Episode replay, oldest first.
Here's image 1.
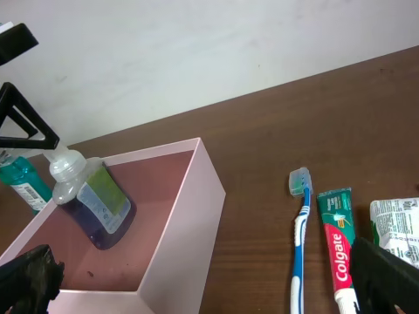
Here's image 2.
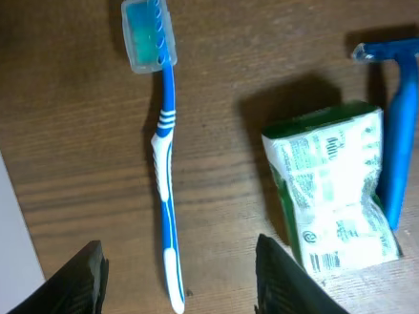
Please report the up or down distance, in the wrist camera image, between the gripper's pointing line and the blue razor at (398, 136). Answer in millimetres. up 6
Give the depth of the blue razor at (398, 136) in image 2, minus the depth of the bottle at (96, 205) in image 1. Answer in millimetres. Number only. -184
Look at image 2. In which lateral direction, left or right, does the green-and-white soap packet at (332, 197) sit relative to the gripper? right
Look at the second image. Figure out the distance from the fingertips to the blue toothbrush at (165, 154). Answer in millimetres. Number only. 81
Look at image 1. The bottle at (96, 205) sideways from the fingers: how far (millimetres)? left 118
